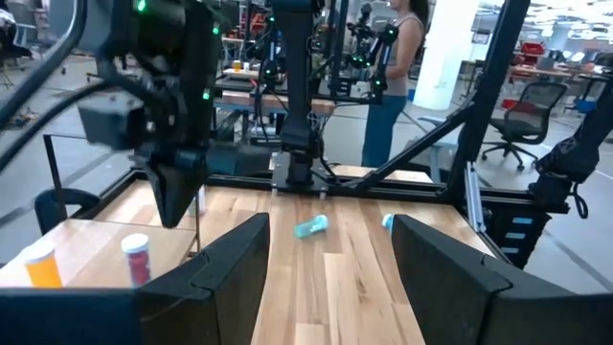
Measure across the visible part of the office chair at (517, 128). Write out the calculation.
True span ≈ 85.7 cm
Edge pixels: (505, 156), (539, 80)
Span in the image = √((539 − 505)² + (156 − 80)²) = 83 px
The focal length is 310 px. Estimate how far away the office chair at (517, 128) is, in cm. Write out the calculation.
Depth = focal length × true span / span in the image = 310 × 85.7 / 83 = 320.1 cm
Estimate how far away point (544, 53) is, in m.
4.35
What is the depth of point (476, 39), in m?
4.50
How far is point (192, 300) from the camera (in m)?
0.05
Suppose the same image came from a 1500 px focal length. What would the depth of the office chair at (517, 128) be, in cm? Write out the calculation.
Depth = focal length × true span / span in the image = 1500 × 85.7 / 83 = 1548.8 cm
